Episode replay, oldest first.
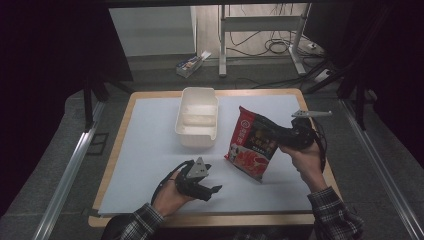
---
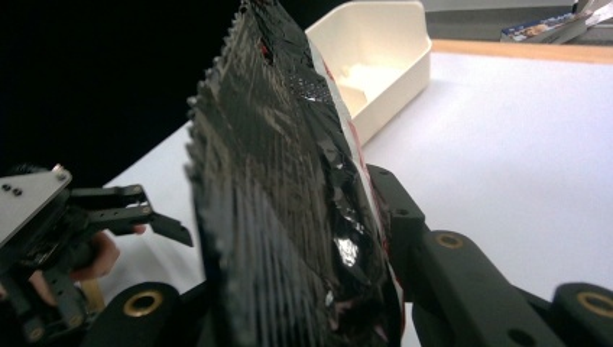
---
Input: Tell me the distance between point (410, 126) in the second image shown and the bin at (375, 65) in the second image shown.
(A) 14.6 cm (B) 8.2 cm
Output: (A)
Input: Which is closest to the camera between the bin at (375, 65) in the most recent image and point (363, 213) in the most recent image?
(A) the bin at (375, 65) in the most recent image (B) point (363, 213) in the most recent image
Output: (B)
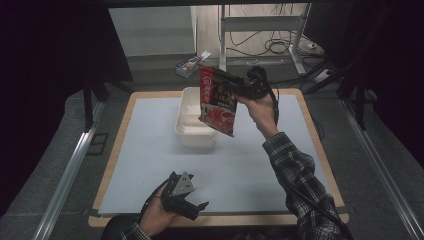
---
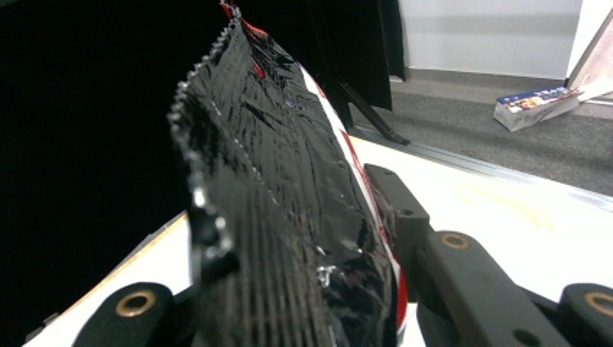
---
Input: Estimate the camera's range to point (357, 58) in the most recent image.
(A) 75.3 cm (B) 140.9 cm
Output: (B)
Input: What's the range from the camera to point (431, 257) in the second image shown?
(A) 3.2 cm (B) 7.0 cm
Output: (B)
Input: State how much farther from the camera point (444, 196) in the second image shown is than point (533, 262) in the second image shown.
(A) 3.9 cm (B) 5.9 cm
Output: (B)
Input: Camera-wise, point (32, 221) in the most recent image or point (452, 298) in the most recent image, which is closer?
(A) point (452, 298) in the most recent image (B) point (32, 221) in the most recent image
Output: (A)
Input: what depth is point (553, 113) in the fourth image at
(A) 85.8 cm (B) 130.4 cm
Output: (B)
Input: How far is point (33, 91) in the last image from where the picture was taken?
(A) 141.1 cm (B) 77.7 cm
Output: (B)
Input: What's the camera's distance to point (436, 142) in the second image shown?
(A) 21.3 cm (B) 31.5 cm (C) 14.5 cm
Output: (B)
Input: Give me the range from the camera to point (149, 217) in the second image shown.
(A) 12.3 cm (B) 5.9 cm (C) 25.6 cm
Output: (C)
